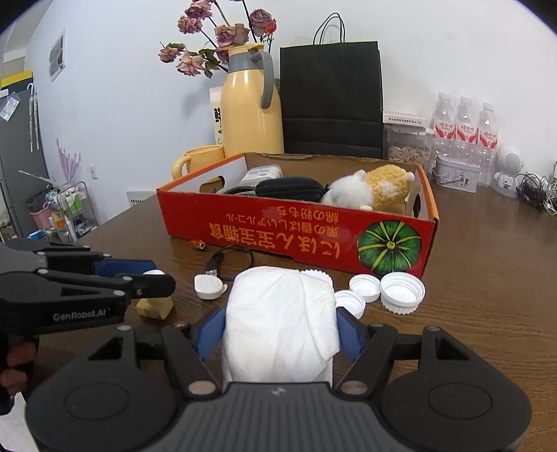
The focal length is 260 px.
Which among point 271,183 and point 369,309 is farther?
point 271,183

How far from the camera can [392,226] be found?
0.676ft

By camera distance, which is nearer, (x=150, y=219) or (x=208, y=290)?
(x=208, y=290)

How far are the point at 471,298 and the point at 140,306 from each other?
0.318m

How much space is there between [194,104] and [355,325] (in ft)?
3.136

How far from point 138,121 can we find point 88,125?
0.558 metres

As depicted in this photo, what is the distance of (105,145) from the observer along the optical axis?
1110mm

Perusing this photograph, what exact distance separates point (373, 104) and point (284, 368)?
22.63 inches

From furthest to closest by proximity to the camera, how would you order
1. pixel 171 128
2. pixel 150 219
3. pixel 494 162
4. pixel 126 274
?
pixel 171 128, pixel 494 162, pixel 150 219, pixel 126 274

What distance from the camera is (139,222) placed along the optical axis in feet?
1.360

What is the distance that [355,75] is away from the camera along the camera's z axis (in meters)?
0.471

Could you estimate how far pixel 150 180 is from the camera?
108.1 centimetres

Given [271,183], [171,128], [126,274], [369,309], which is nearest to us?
[126,274]

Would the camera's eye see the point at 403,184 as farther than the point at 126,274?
Yes

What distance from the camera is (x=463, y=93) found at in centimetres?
44.8

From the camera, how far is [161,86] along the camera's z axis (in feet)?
2.637

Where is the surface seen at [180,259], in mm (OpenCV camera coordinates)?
(-119, 11, 296)

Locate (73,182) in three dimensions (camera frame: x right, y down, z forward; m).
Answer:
(-1.569, -0.521, 1.460)

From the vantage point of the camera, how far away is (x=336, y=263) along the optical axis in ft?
0.827

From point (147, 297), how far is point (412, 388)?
7.21 inches

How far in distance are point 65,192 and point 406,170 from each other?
182.5 cm

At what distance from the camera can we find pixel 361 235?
8.80 inches

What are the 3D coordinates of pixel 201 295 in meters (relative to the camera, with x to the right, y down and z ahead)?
(-0.071, 0.041, 0.225)
